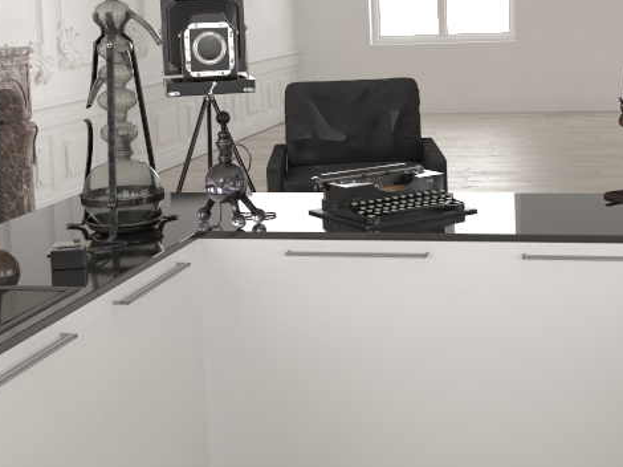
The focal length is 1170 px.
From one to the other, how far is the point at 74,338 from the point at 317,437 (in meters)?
0.96

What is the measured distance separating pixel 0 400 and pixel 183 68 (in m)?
4.62

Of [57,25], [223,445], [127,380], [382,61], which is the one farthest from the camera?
[382,61]

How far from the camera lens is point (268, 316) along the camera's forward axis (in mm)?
3167

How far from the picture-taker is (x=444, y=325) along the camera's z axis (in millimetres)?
3036

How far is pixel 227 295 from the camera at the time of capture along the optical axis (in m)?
3.19

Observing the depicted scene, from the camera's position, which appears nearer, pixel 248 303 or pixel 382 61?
pixel 248 303

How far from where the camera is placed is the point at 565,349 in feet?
9.73

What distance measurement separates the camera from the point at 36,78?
26.7ft

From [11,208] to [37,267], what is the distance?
4.54m

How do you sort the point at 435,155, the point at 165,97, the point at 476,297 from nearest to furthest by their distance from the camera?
the point at 476,297 < the point at 435,155 < the point at 165,97

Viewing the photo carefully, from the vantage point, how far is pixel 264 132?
41.7 feet

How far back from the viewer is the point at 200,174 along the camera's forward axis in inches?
392

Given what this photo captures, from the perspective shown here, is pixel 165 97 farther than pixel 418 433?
Yes

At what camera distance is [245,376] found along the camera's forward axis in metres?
3.22

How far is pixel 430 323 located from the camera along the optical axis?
10.00 feet

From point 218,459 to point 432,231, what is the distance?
2.86ft

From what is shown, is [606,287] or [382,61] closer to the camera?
[606,287]

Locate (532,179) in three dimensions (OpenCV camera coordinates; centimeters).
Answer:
(169, -41, 893)

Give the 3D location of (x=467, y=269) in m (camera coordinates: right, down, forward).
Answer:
(0.39, 0.09, 2.99)

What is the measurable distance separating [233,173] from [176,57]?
393 cm

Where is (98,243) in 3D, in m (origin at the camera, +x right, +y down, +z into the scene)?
(-0.55, 0.02, 3.08)

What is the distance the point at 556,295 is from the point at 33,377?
1.29m
